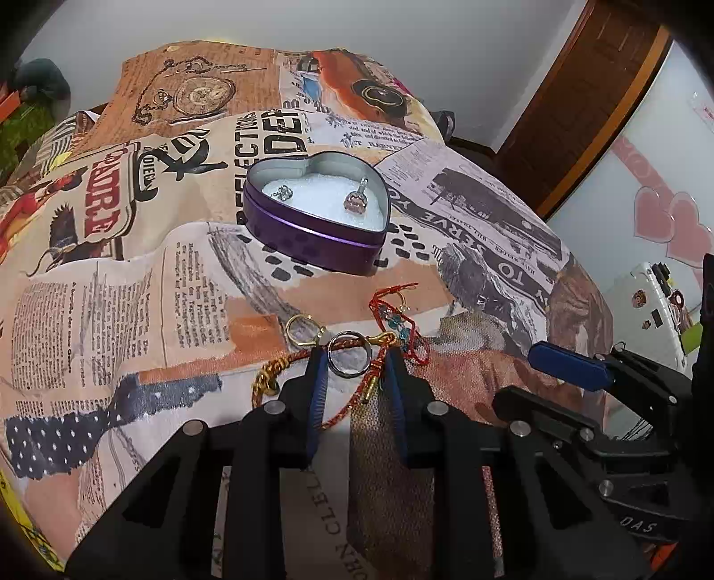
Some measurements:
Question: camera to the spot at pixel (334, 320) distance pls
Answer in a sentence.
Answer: Seen from the camera, the spot at pixel (334, 320) lies at a depth of 140mm.

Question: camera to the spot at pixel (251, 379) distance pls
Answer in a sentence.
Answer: Seen from the camera, the spot at pixel (251, 379) lies at a depth of 111mm.

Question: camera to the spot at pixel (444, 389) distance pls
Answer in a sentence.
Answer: Seen from the camera, the spot at pixel (444, 389) lies at a depth of 123mm.

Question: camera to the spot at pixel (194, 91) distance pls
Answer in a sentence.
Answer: Seen from the camera, the spot at pixel (194, 91) lies at a depth of 358mm.

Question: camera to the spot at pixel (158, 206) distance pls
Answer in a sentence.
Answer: Seen from the camera, the spot at pixel (158, 206) lies at a depth of 159mm.

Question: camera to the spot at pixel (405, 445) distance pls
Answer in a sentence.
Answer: Seen from the camera, the spot at pixel (405, 445) lies at a depth of 68mm.

